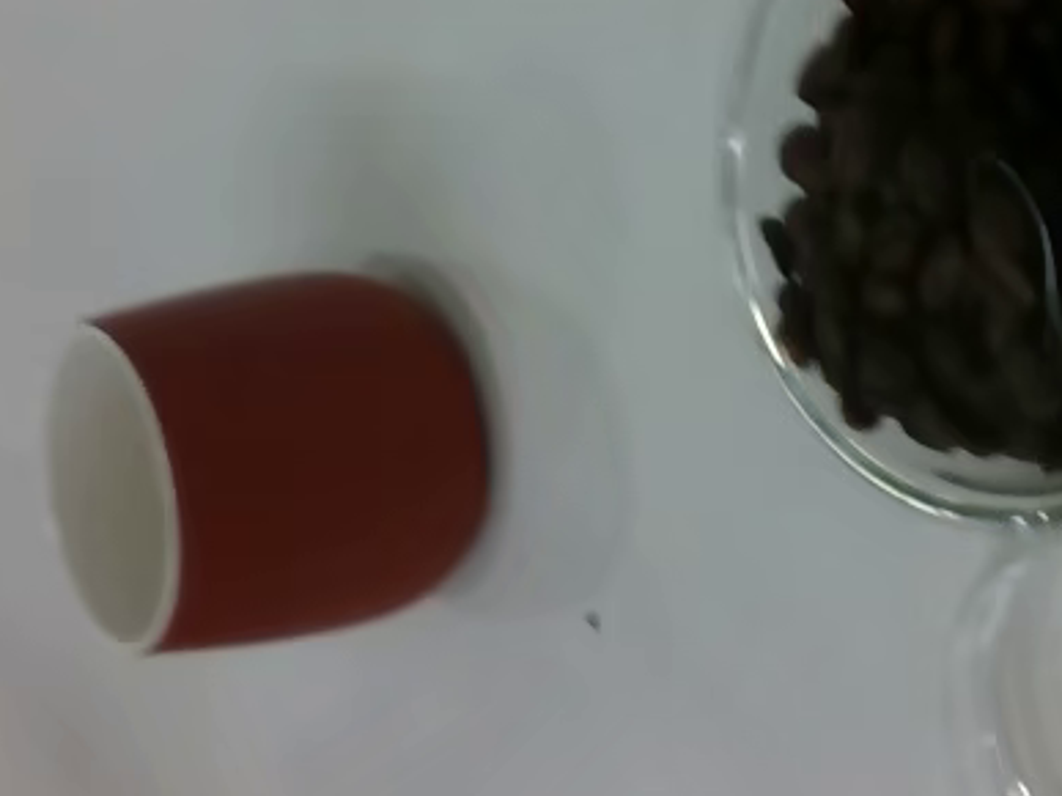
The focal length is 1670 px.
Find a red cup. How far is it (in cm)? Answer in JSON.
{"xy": [270, 443], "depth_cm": 38.6}
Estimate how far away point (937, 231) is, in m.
0.228
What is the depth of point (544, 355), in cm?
40.8
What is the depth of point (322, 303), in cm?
41.6
